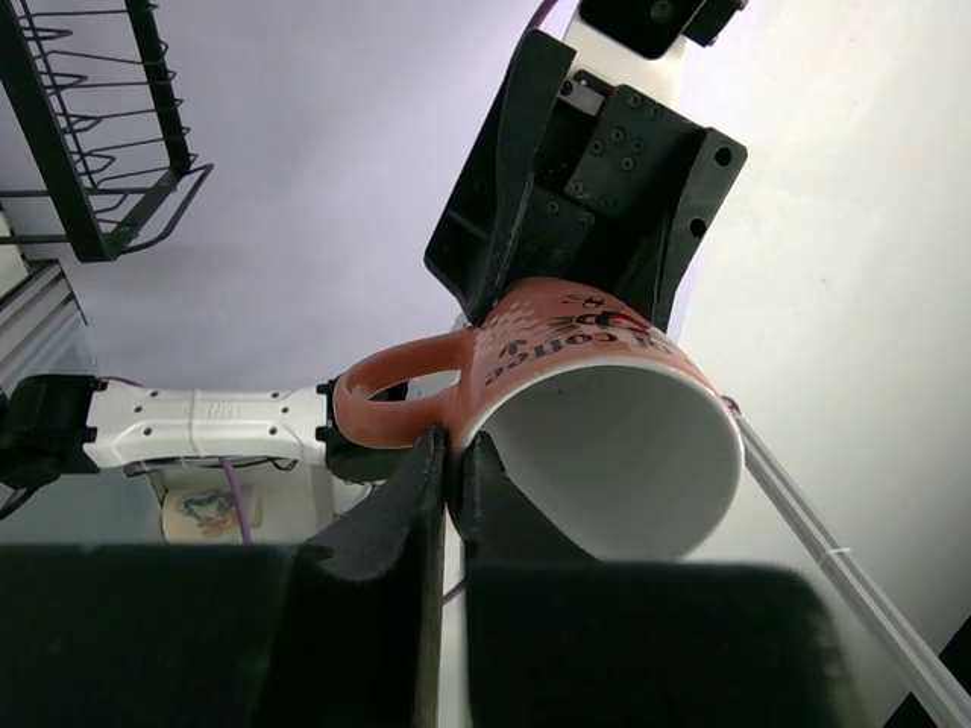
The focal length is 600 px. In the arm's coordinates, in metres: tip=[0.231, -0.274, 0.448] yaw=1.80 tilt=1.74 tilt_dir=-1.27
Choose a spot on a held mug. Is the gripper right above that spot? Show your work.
Held mug: pixel (607, 440)
Where the gripper would land: (459, 438)
Offset right in the picture: about -0.010 m (measured parallel to the ground, though from here the point appears right of the landing spot)
Offset up in the picture: about 0.024 m
Picture right, in the arm's axes = (cos(yaw), sin(yaw)) = (cos(1.80), sin(1.80)) = (-0.227, 0.974)
Picture up, in the arm's axes = (-sin(yaw), cos(yaw)) = (-0.974, -0.227)
Move = offset right * picture right + offset up * picture up = -0.010 * (-0.227, 0.974) + 0.024 * (-0.974, -0.227) = (-0.021, -0.015) m
Target = tip + move = (0.231, -0.274) + (-0.021, -0.015) = (0.210, -0.289) m
Length of the move = sqrt((-0.021)^2 + (-0.015)^2) = 0.026 m
Lined up (within 0.02 m)? 0.026 >= 0.02, so no
